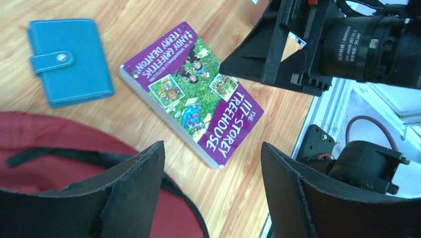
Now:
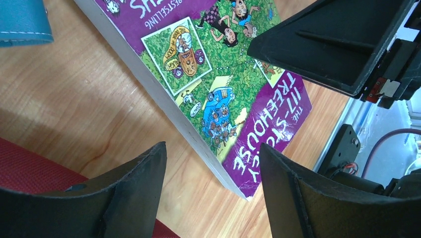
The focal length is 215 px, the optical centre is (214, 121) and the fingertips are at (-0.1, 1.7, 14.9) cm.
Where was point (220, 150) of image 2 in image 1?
[195, 135]
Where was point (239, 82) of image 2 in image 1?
[202, 100]
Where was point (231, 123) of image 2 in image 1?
[201, 121]
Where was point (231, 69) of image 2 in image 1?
[196, 94]
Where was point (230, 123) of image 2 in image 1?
[200, 121]
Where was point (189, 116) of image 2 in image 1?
[174, 117]
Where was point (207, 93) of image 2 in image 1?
[184, 107]
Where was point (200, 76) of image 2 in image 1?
[178, 99]
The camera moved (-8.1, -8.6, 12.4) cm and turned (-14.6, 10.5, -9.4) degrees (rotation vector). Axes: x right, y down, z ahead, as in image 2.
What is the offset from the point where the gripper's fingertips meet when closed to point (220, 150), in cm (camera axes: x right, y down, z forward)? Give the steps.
Match in image 1: (195, 135)
Lens distortion: small
Without the rotation = (195, 135) rotated by (14.6, -10.5, 9.4) degrees = (156, 72)
Disparity in y = 72 - 150 = -78 px
Pixels from centre = 72 - 121 = -49 px
Depth = (focal length * move down - pixels from centre * move ahead) / disparity = (215 * (-8.6) - (-49) * 12.4) / (-78) = (-1849 - (-607.6)) / (-78) = -1241.4 / (-78) = 15.9 cm
Right of the camera = (x - centre x) * depth / focal length = (220 - 214) * 15.9 / 215 = 0.4 cm
Down from the camera = (y - centre y) * depth / focal length = (150 - 121) * 15.9 / 215 = 2.1 cm
From the fingertips = (right, down, depth) - fingertips = (0.4, 2.1, 15.9) - (-0.1, 1.7, 14.9) = (0.5, 0.4, 1.0) cm
Between the fingers? maybe
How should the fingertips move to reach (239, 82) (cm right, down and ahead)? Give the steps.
Match in image 1: (202, 100)
Lens distortion: small
Without the rotation = (202, 100) rotated by (14.6, -10.5, 9.4) degrees = (168, 35)
Disparity in x = 168 - 239 = -71 px
Pixels from centre = 168 - 214 = -46 px
Depth = (focal length * move right - pixels from centre * move ahead) / disparity = (215 * (-8.1) - (-46) * 12.4) / (-71) = (-1741.5 - (-570.4)) / (-71) = -1171.1 / (-71) = 16.5 cm
Right of the camera = (x - centre x) * depth / focal length = (239 - 214) * 16.5 / 215 = 1.9 cm
Down from the camera = (y - centre y) * depth / focal length = (82 - 121) * 16.5 / 215 = -3.0 cm
From the fingertips = (right, down, depth) - fingertips = (1.9, -3.0, 16.5) - (-0.1, 1.7, 14.9) = (2.0, -4.7, 1.6) cm
Between the fingers? no
